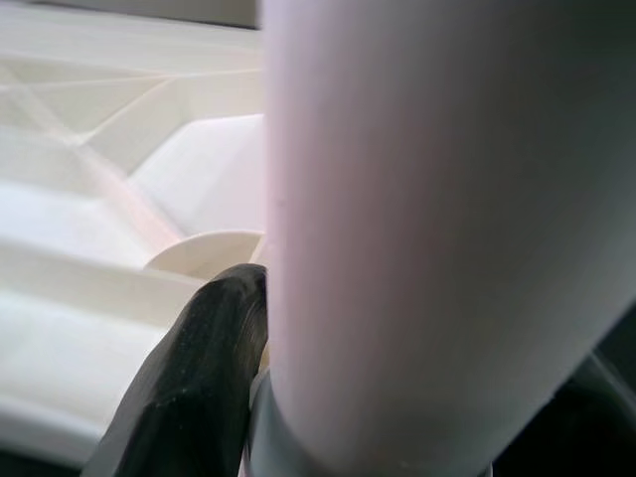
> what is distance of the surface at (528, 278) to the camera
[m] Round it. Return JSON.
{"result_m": 0.05}
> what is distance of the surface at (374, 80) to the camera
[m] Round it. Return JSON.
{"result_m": 0.04}
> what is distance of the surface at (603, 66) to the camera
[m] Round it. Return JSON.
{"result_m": 0.04}
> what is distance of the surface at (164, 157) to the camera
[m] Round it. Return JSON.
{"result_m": 0.24}
